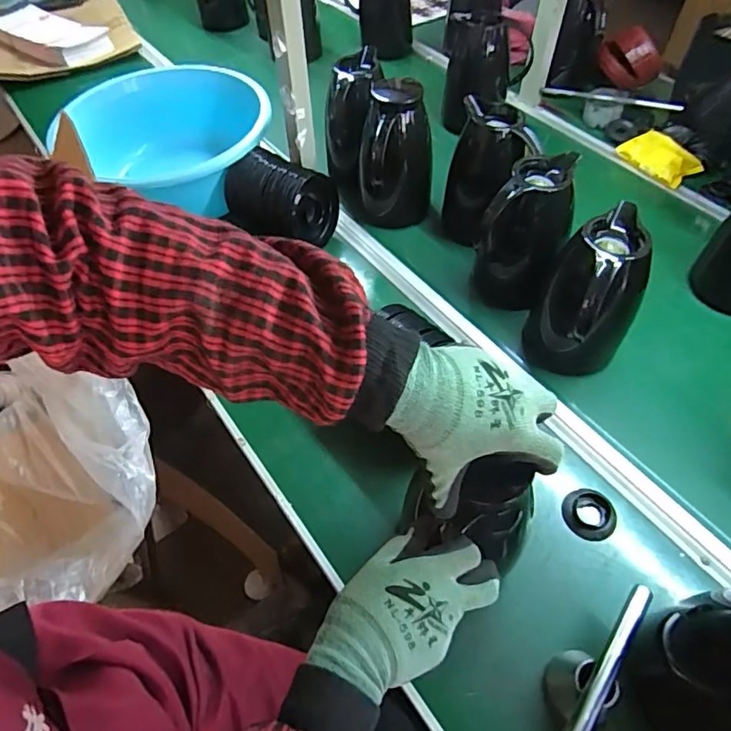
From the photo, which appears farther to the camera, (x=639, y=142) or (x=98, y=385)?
(x=639, y=142)

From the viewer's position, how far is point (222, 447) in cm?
151.6

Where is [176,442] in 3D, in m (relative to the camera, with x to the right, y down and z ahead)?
(-0.556, 0.225, 1.530)

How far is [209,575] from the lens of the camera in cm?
147.6

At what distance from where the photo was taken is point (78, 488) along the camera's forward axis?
0.680 meters

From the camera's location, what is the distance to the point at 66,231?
0.283m

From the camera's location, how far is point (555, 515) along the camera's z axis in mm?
616

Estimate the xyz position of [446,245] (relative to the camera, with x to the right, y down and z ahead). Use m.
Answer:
(0.140, -0.208, 0.897)

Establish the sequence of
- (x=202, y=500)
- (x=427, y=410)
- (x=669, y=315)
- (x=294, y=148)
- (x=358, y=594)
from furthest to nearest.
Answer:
(x=202, y=500)
(x=294, y=148)
(x=669, y=315)
(x=358, y=594)
(x=427, y=410)

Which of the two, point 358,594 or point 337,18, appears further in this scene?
point 337,18

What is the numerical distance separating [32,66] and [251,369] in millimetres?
1487

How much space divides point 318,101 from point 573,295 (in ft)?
3.063

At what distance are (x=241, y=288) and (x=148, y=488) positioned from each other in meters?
0.435

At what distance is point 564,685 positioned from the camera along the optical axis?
0.510 m

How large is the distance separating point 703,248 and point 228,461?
1253 mm

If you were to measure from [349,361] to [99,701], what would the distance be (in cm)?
37.3

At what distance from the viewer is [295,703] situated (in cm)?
32.9

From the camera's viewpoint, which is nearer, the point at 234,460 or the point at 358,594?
the point at 358,594

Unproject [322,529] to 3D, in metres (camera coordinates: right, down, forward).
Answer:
(-0.054, 0.206, 0.651)

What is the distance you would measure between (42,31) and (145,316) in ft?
5.242

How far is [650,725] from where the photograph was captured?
490 millimetres

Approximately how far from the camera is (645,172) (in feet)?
2.955

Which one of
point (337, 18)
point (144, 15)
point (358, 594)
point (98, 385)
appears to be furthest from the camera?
point (144, 15)
